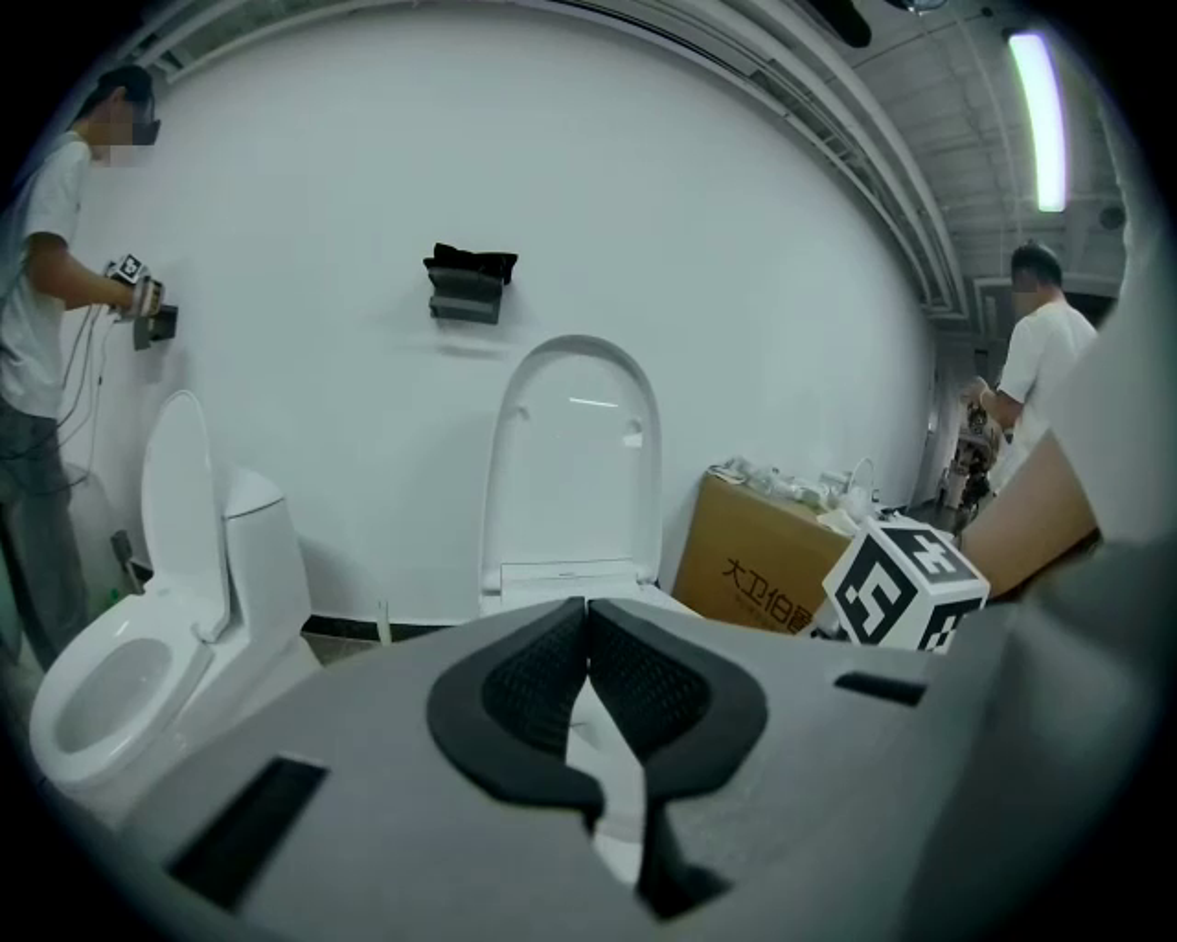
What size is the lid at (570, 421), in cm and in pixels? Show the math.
True span ~ 48.9 cm
Endpoints: (570, 337), (570, 562)
Span in the image = 562 - 337 = 225 px
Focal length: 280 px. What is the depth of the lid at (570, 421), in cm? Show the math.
Distance from the camera = focal length * true span / span in the image = 280 * 48.9 / 225 = 60.9 cm
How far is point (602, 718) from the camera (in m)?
0.487
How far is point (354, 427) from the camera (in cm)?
60.1
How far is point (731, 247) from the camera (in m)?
0.784
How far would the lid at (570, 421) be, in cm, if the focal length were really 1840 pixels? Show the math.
Distance from the camera = focal length * true span / span in the image = 1840 * 48.9 / 225 = 399.9 cm
